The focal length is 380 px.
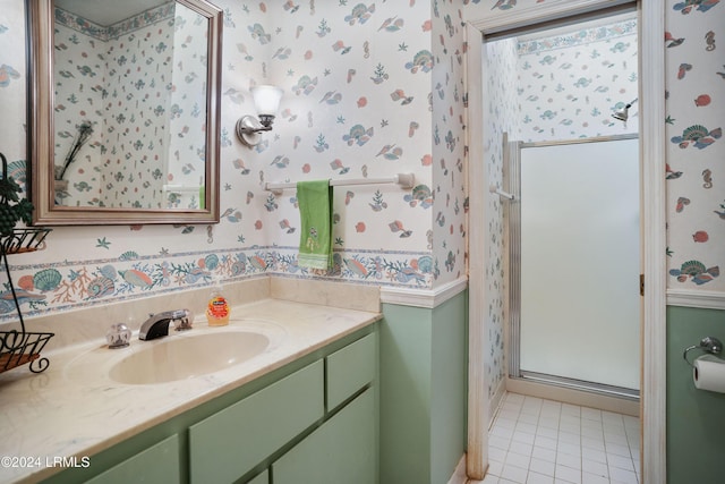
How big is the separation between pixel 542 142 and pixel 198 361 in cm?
258

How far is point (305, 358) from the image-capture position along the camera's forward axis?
113 centimetres

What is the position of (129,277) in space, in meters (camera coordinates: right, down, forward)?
(-0.77, 0.12, 1.27)

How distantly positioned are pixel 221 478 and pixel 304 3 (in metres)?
1.83

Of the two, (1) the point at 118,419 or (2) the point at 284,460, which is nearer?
(1) the point at 118,419

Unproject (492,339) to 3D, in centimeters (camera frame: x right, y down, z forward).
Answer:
(82, 61, 241)

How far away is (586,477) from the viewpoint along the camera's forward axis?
1820 millimetres

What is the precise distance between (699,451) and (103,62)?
249 centimetres

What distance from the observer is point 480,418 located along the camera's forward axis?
1817 millimetres

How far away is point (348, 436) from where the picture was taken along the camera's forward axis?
1320mm

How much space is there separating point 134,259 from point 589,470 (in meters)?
2.23

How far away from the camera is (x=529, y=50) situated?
119 inches

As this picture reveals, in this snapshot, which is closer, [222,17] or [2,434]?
[2,434]

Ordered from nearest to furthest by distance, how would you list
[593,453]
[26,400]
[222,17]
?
[26,400]
[222,17]
[593,453]

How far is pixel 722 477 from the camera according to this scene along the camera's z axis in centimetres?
143

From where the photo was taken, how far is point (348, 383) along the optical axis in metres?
1.32

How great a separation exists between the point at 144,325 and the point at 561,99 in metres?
3.11

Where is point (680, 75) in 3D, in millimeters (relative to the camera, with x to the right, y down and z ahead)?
(1193, -625, 1436)

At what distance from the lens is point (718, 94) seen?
138cm

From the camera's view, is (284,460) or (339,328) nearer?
(284,460)

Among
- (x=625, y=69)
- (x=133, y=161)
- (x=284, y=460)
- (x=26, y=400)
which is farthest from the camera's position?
(x=625, y=69)

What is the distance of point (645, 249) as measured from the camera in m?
1.50

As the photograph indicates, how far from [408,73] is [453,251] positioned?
75 centimetres
